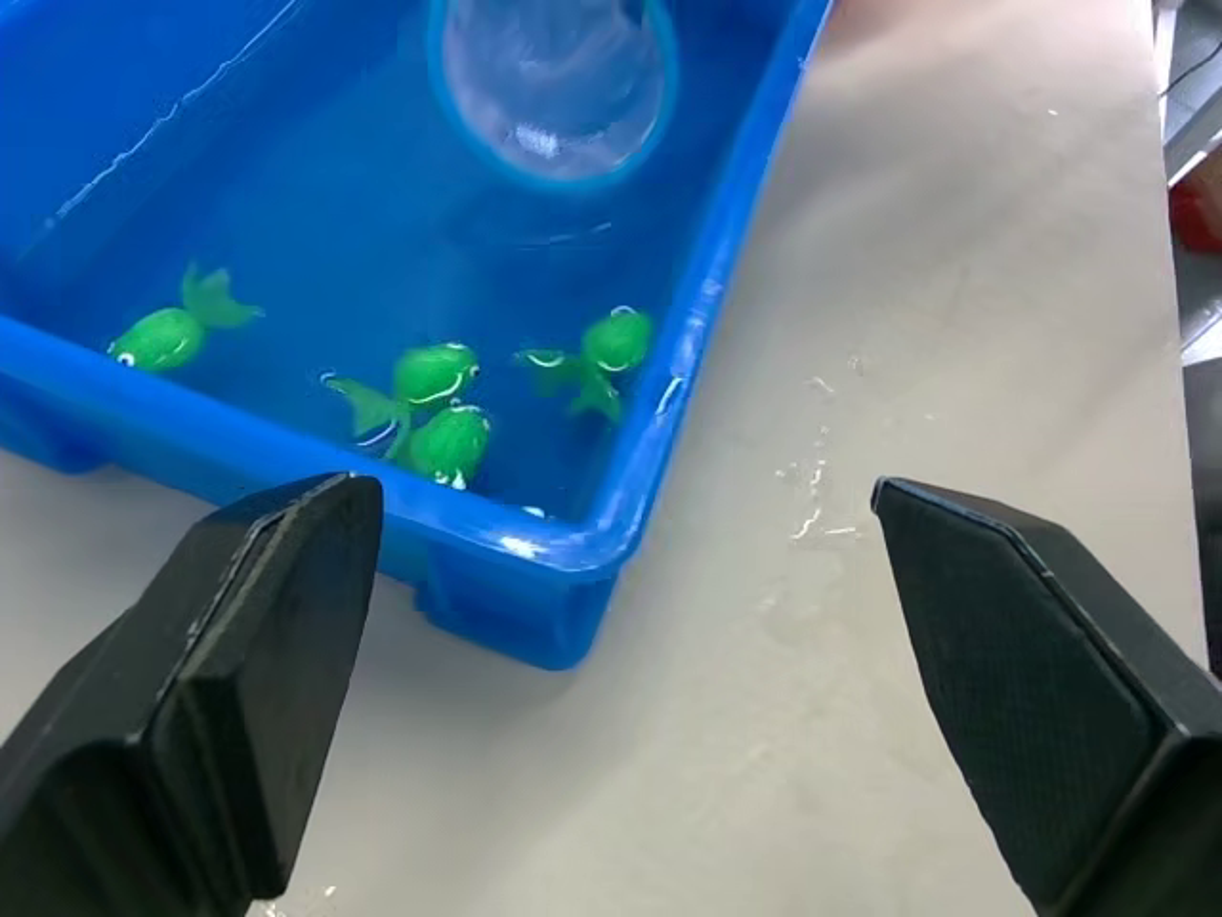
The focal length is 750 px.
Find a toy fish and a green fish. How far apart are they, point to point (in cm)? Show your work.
Toy fish: pixel (163, 342), depth: about 18.7 cm
Green fish: pixel (447, 447), depth: about 18.7 cm
Offset across the image: about 7.7 cm
Depth offset = 18.7 - 18.7 = 0.0 cm
Straight-line distance = sqrt(offset across the image^2 + depth offset^2) = sqrt(7.7^2 + 0.0^2) = 7.7 cm
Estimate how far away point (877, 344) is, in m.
0.261
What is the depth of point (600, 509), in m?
0.138
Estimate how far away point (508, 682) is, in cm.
18.4
